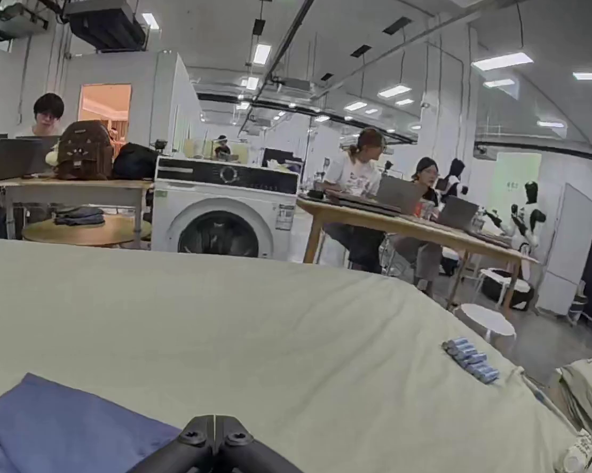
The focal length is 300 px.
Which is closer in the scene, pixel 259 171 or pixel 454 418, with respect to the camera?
pixel 454 418

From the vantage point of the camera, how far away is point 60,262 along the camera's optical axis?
576 mm

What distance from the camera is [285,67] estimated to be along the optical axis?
7560 mm

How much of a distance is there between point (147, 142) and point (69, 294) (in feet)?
19.084

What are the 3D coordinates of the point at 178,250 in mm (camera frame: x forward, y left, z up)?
(1210, 491, -54)

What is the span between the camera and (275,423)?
0.290 meters

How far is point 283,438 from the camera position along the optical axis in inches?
10.66

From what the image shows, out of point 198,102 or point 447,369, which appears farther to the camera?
point 198,102

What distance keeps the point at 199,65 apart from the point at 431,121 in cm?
553.0

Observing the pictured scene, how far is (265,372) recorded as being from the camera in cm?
37.6

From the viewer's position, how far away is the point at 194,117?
711.5cm

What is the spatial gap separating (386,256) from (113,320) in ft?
6.929

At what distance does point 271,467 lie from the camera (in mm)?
66

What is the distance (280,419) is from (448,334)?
52.7 cm

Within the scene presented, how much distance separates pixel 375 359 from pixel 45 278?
2.186 ft

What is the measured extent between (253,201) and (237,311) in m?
0.743

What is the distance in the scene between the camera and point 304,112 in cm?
774.0

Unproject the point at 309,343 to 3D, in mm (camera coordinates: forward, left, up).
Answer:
(477, -27, -172)

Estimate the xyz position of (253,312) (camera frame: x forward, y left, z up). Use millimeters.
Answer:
(544, 77, -140)

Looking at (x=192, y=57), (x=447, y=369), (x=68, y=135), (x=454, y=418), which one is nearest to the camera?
(x=454, y=418)

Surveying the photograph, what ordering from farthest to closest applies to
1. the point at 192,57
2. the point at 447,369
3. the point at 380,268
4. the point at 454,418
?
the point at 192,57 > the point at 380,268 > the point at 447,369 > the point at 454,418

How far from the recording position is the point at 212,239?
1.273 meters

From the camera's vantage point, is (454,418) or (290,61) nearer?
(454,418)
